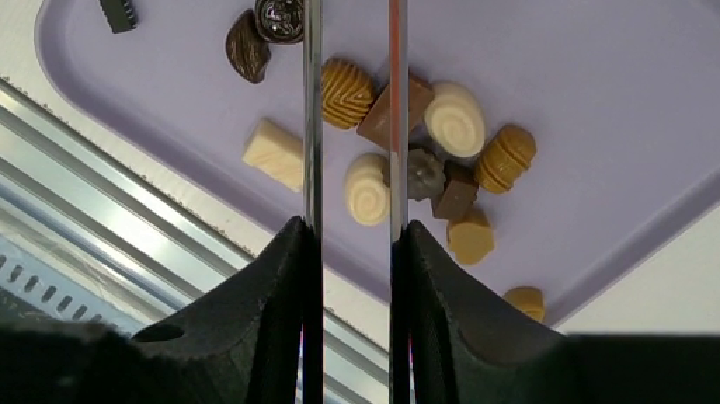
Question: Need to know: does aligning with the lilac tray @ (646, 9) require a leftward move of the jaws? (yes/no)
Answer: no

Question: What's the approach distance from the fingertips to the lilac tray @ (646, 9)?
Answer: approx. 0.120 metres

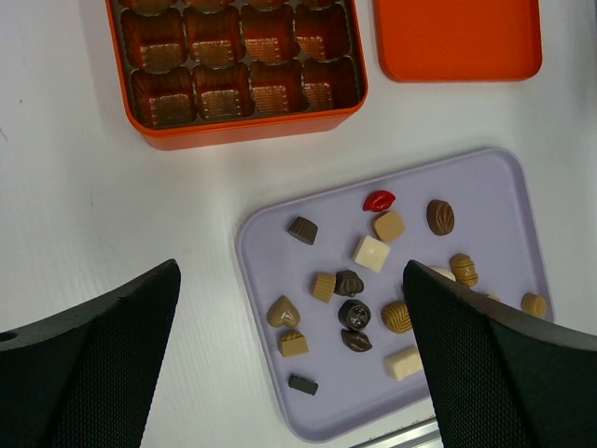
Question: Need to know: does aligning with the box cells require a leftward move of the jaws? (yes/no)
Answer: yes

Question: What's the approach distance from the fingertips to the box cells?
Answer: approx. 0.210 metres

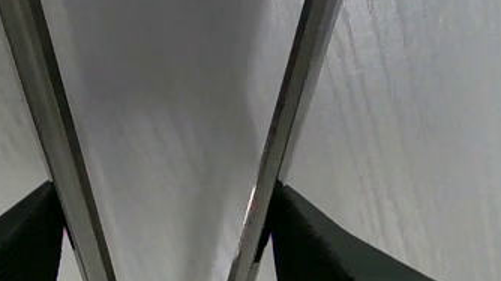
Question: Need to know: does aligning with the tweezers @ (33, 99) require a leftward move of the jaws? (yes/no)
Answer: yes

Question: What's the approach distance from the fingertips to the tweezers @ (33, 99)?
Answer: approx. 0.017 metres

